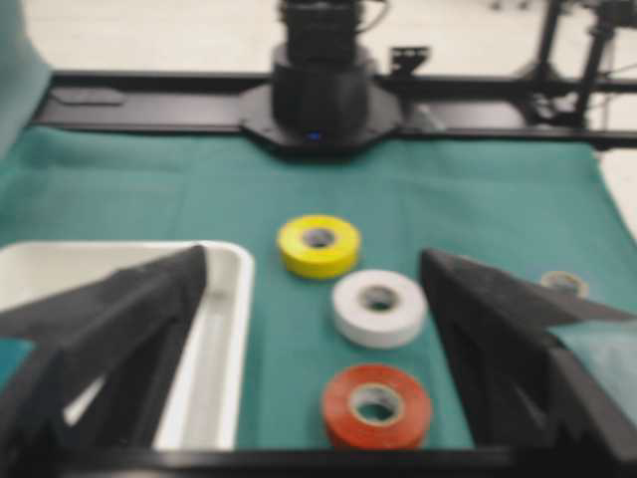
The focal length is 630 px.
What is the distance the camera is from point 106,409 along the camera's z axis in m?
0.129

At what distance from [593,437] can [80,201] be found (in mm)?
665

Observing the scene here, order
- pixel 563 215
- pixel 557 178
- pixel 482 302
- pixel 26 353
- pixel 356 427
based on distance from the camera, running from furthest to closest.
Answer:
pixel 557 178, pixel 563 215, pixel 356 427, pixel 482 302, pixel 26 353

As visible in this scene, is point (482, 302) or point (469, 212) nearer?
point (482, 302)

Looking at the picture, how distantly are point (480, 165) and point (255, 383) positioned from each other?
1.354ft

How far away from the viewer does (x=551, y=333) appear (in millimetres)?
97

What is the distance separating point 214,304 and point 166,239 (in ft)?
0.371

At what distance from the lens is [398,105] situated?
869mm

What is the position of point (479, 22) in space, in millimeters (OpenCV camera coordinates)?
(899, -1115, 3323)

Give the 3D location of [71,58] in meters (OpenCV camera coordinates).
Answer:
(-1.069, -0.794, 2.845)

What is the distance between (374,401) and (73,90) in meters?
0.680

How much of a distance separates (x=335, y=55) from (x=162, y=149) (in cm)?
23.6

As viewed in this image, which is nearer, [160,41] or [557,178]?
[557,178]

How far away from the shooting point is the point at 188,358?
0.500 m

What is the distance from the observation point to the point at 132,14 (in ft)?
11.035

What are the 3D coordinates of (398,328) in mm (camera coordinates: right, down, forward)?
(72, 75, 505)

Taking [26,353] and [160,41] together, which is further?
[160,41]

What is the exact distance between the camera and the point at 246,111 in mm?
813

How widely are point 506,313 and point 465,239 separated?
21.25 inches

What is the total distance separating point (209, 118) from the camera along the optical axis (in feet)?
2.771

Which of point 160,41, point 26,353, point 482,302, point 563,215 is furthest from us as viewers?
point 160,41

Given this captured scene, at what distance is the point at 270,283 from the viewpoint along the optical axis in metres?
0.575

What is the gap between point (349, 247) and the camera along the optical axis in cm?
58.6
